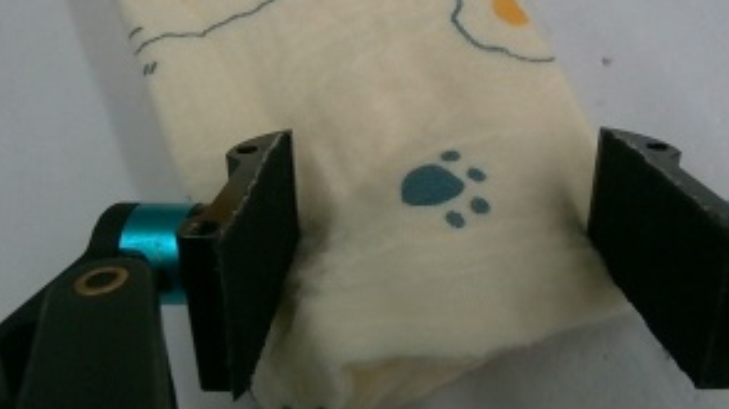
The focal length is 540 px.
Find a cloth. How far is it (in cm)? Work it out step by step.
Pixel: (328, 23)
Endpoints: (174, 159), (535, 28)
Span in the image = √((535 − 174)² + (159 − 28)²) = 384 px
True span ≈ 7.4 cm
Depth = focal length × true span ÷ span in the image = 540 × 7.4 ÷ 384 = 10.4 cm
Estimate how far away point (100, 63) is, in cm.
12.9
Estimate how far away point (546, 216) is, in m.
0.091
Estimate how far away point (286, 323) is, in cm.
8.3
